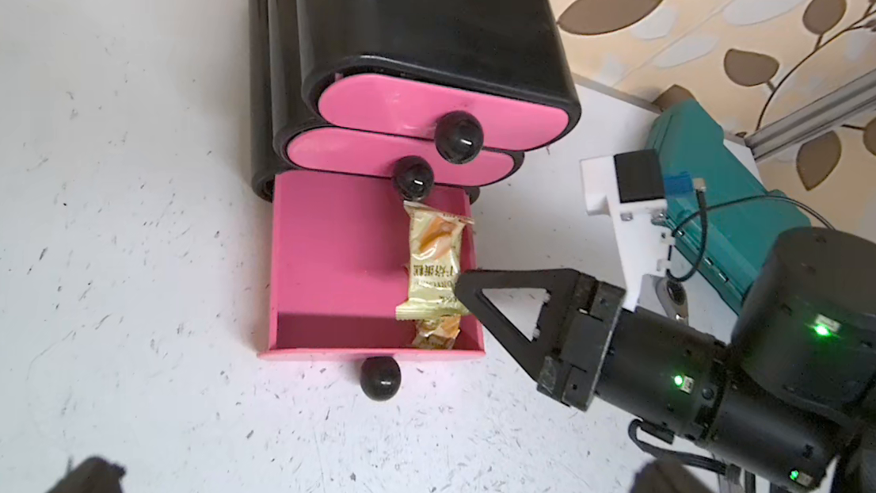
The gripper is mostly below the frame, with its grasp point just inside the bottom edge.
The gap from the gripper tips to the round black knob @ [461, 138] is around 25 cm.
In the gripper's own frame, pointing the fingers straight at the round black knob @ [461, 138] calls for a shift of 5 cm to the right and 4 cm down.
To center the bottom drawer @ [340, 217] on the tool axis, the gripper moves 4 cm to the left and 13 cm down.
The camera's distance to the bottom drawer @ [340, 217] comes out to 43 cm.
